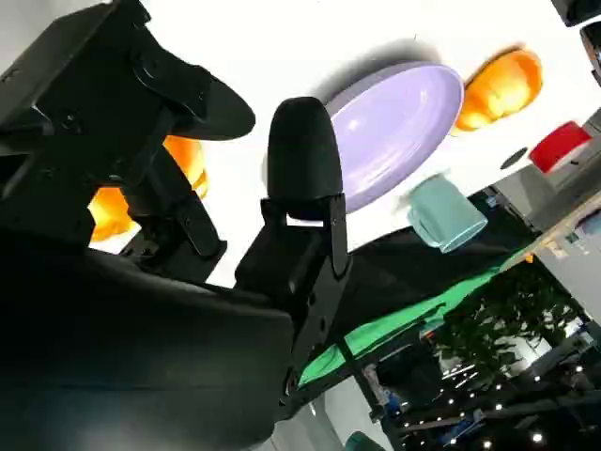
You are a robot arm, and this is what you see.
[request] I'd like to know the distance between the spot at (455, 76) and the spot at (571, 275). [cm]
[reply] 263.3
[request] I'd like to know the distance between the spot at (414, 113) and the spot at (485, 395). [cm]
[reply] 548.2
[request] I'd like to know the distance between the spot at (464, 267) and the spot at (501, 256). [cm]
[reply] 14.3
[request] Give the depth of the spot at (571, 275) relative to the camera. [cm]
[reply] 233.8
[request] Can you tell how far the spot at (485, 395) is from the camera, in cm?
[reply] 476.7
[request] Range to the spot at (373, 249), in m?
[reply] 0.971
